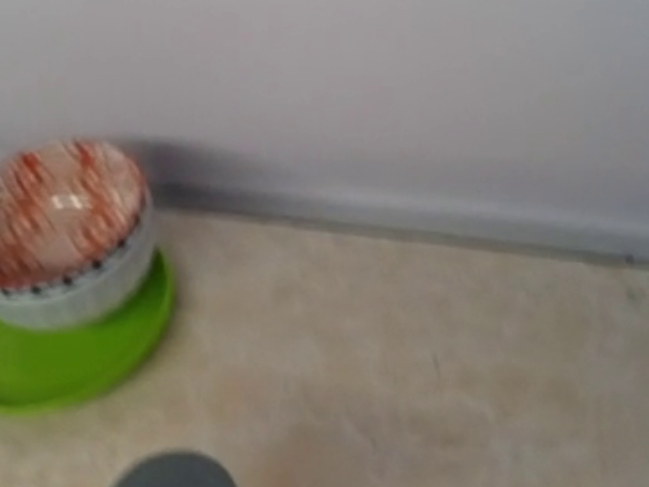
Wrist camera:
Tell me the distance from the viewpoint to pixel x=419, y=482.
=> 43.3 cm
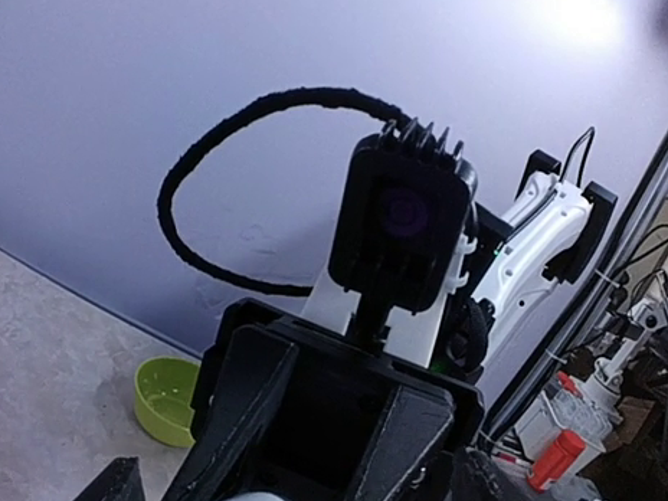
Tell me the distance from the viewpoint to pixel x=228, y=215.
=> 67.9 cm
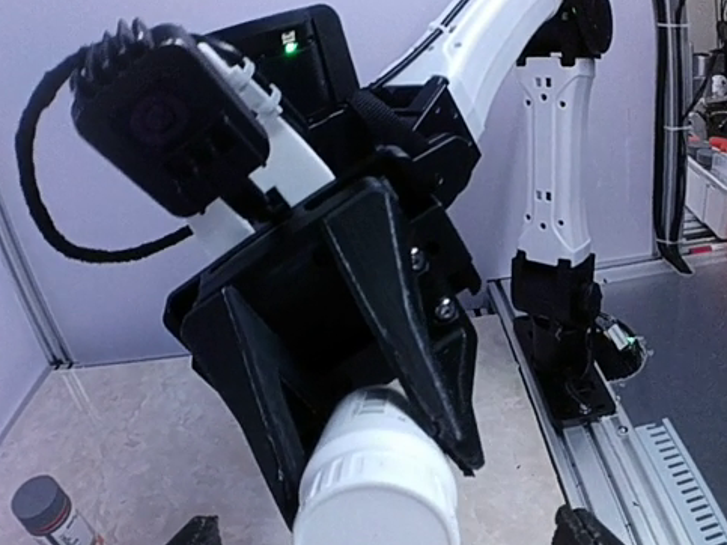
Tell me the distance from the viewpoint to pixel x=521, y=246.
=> 49.4 cm
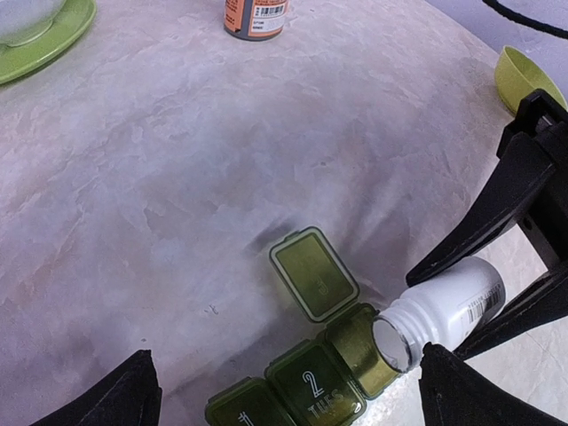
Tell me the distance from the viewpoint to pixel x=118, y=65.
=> 20.1 cm
